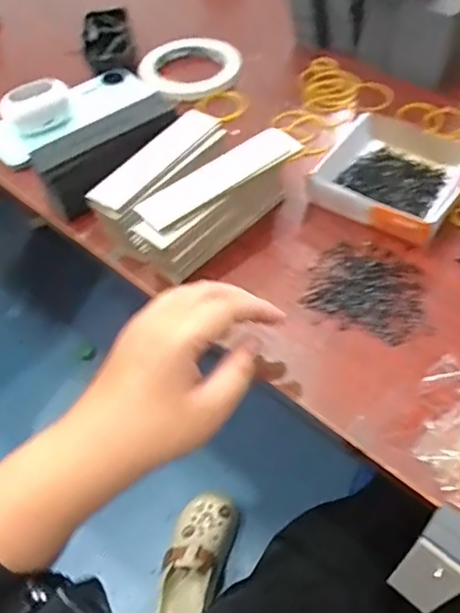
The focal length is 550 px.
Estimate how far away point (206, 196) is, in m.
0.396
